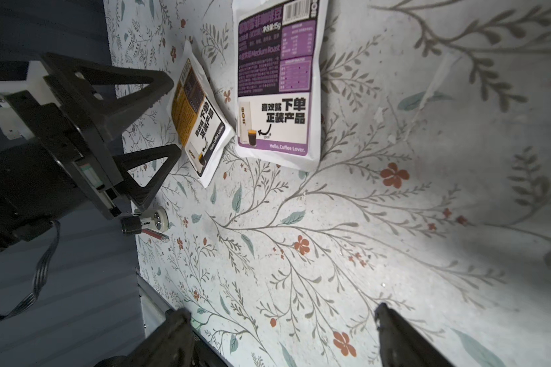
Going 6 cm along the direction the fingers point: short of the bag at (278, 26) still?
yes
How far do I need to slide sideways to line up with the bag at (278, 26) (cm)?
0.8 to the left
Seen from my wrist camera, is the bag at (278, 26) above or below my line, and how far (cm)?
11.5 up
